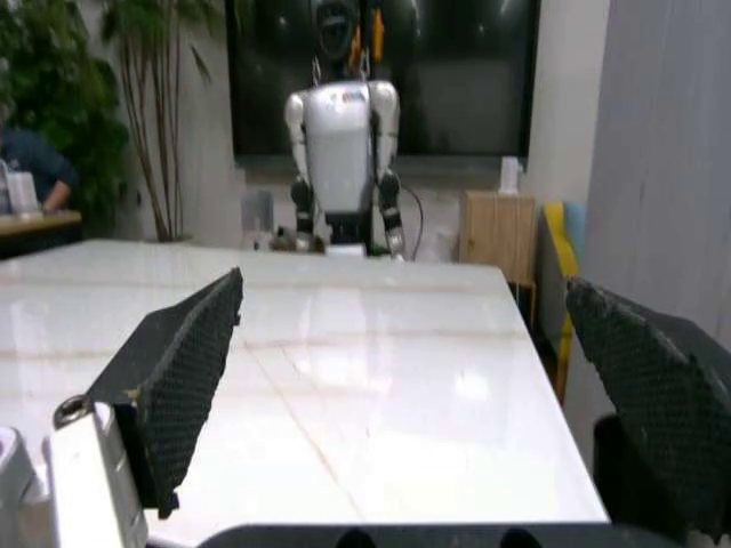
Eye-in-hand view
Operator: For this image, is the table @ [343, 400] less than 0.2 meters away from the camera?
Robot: No
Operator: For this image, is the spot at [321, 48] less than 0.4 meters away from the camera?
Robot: No
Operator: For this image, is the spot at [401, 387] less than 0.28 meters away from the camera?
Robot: No
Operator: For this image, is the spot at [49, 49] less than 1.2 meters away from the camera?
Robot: No
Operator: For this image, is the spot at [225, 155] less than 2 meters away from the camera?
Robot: No
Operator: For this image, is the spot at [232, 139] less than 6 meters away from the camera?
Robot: Yes
